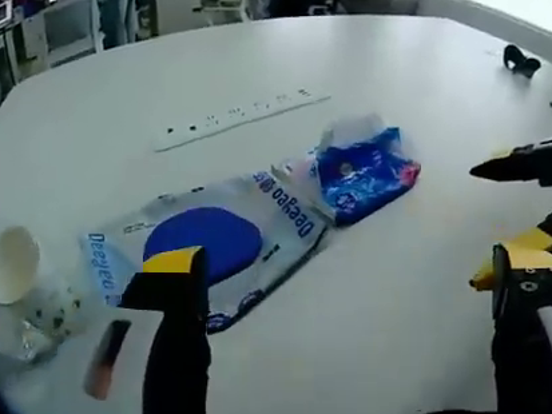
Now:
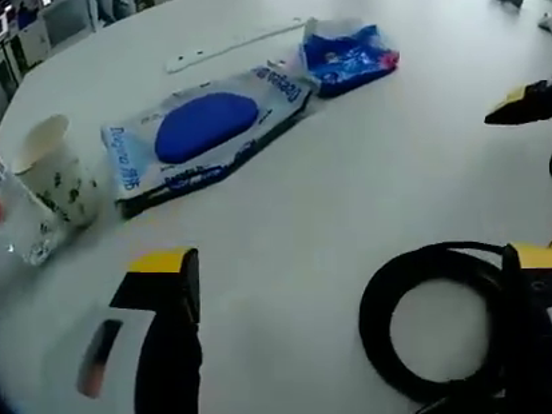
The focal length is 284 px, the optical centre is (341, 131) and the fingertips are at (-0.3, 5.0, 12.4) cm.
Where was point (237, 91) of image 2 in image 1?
[236, 209]
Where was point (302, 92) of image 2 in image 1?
[315, 228]
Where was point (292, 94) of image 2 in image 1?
[302, 226]
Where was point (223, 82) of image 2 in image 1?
[220, 188]
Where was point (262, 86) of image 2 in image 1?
[266, 204]
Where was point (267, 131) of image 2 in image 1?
[275, 277]
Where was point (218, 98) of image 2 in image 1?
[213, 215]
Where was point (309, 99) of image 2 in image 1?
[323, 236]
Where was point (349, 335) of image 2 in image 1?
out of view
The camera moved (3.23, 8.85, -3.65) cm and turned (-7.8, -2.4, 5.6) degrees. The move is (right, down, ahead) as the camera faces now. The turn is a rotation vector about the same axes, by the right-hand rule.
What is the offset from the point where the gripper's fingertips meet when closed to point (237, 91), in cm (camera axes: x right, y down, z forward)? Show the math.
In image 1: (236, 209)
Lens distortion: too large to triangulate
Depth by eye ≈ 29.2 cm
Right of the camera ≈ -11.4 cm
Down from the camera ≈ -4.4 cm
Offset = (right, down, depth) − fingertips = (-11.4, -4.4, 29.2) − (-0.3, 5.0, 12.4) = (-11.1, -9.4, 16.8) cm
Would the fingertips close on that exact spot? no
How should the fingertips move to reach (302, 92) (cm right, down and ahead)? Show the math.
In image 1: (315, 228)
Lens distortion: small
Corrected for the turn = (315, 228) rotated by (7.8, 2.4, -5.6) degrees = (335, 188)
Shift in y = 188 − 92 = 96 px
Pixels from centre = 188 − 131 = 57 px
Depth = (focal length × move down − pixels from centre × move ahead) ÷ shift = (284 × 8.85 − 57 × (-3.65)) ÷ 96 = (2513.4 − (-208.05)) ÷ 96 = 2721.45 ÷ 96 = 28.3 cm
Right of the camera = (x − centre x) × depth ÷ focal length = (302 − 341) × 28.3 ÷ 284 = -3.9 cm
Down from the camera = (y − centre y) × depth ÷ focal length = (92 − 131) × 28.3 ÷ 284 = -3.9 cm
Offset = (right, down, depth) − fingertips = (-3.9, -3.9, 28.3) − (-0.3, 5.0, 12.4) = (-3.6, -8.9, 15.9) cm
Would the fingertips close on that exact spot? no
